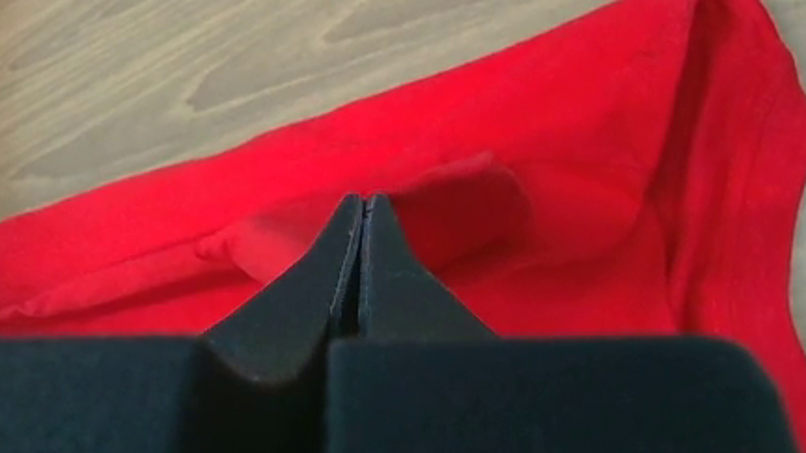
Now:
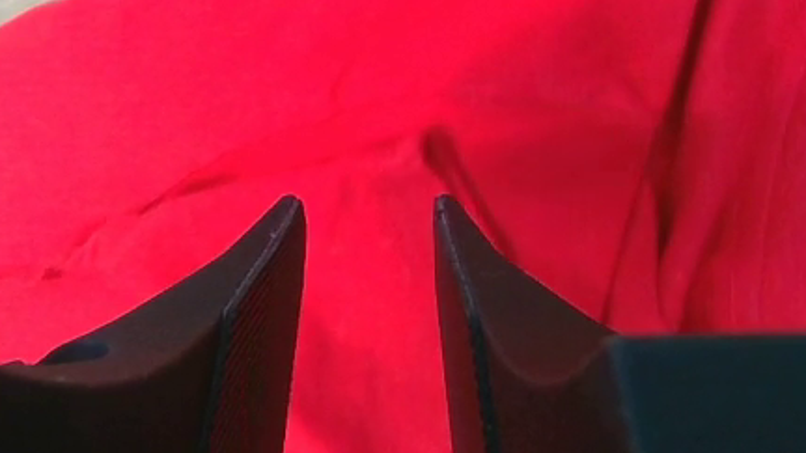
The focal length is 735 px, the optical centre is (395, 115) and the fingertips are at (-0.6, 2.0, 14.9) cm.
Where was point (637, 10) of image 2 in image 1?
[635, 114]
